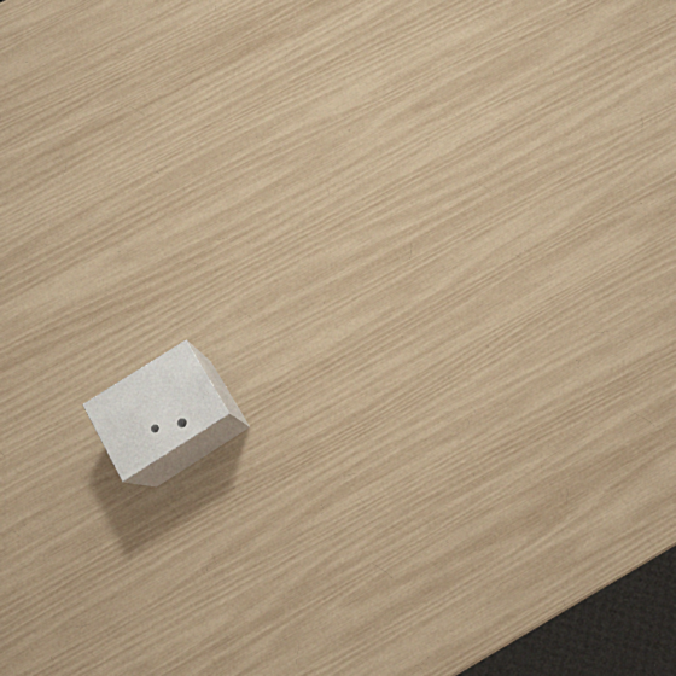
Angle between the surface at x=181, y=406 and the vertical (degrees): 90
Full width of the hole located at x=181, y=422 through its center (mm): 6
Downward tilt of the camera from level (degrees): 74
